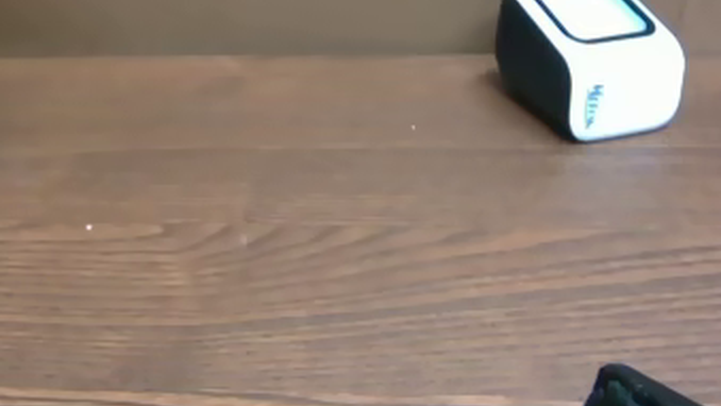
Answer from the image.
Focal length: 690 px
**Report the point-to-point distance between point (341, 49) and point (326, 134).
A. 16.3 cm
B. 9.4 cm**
A. 16.3 cm

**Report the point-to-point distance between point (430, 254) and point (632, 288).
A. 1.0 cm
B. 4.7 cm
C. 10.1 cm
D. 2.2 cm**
C. 10.1 cm

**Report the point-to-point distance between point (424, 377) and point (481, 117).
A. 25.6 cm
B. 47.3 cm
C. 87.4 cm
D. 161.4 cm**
A. 25.6 cm

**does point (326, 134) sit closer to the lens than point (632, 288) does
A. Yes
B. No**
B. No

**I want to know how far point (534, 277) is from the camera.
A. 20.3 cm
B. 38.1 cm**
B. 38.1 cm

